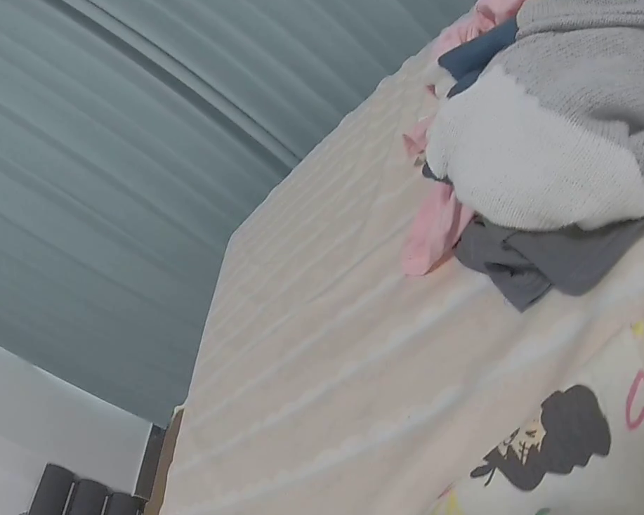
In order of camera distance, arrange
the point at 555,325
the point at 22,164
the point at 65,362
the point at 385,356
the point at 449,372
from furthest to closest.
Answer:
the point at 65,362 → the point at 22,164 → the point at 385,356 → the point at 449,372 → the point at 555,325

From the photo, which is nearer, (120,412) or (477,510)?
(477,510)

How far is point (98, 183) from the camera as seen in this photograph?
49.11 inches

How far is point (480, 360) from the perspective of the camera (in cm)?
21.8

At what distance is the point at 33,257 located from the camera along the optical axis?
1332mm

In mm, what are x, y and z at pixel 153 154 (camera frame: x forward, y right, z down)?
(1229, -582, -383)

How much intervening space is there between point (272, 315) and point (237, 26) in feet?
3.235

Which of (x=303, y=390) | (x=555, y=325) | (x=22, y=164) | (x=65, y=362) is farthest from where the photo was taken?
(x=65, y=362)

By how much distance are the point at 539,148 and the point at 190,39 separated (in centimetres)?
119.2

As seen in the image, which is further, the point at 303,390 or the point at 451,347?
the point at 303,390

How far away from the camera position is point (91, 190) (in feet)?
4.118

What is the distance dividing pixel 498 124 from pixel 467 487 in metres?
0.205

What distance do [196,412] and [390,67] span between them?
1.163m

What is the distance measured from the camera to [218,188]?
1323mm

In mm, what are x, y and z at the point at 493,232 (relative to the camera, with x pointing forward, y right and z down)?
(223, 108, -19)

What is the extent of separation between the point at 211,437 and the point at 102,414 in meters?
1.699

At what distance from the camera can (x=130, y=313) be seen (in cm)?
153.6

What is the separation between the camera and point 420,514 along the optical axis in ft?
0.561

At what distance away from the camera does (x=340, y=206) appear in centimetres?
58.9

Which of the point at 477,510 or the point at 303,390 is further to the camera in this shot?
the point at 303,390

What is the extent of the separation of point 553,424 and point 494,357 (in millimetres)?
79

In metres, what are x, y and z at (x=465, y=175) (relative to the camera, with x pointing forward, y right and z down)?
(0.229, 0.090, -0.054)

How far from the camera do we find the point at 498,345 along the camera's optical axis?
0.216 metres
